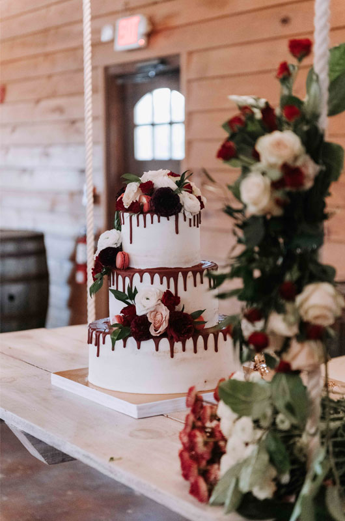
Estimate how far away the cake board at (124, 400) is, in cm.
200.0
